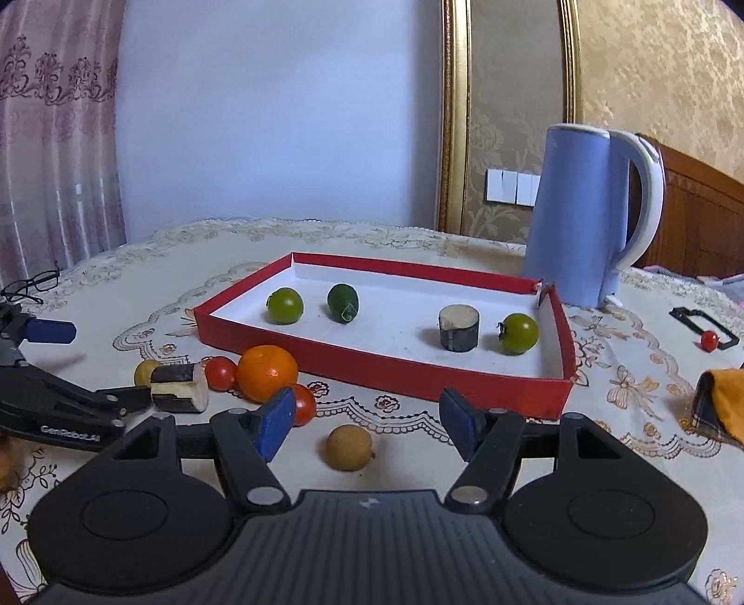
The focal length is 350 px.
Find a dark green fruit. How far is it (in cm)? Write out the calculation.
Position in the image: (342, 297)
Endpoints: (343, 284), (343, 323)
Apparent size = 323 - 284 = 39 px
Physical size ≈ 3.9 cm
Depth = focal length · physical size / apparent size = 350 · 3.9 / 39 = 35.0 cm
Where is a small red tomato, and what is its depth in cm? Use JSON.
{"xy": [221, 370], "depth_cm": 23.6}
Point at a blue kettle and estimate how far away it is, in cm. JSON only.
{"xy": [580, 251], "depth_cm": 37.0}
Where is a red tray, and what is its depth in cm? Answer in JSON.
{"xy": [362, 358], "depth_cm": 23.8}
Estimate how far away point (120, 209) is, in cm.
110.3
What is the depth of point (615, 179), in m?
0.322
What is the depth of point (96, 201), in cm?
100.7
